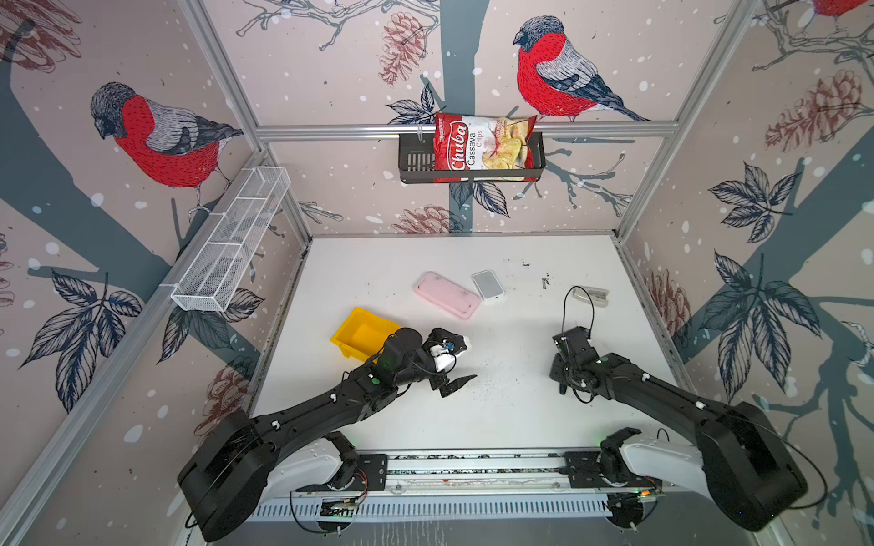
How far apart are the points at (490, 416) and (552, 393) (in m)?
0.17
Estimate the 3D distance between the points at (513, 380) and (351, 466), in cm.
44.4
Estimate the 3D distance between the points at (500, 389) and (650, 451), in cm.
36.1
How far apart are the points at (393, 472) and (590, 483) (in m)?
0.44
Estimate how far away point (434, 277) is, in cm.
107.9
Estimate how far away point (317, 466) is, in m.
0.58
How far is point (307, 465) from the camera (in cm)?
55.7
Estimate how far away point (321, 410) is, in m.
0.52
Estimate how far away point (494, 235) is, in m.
1.27
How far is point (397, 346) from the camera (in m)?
0.61
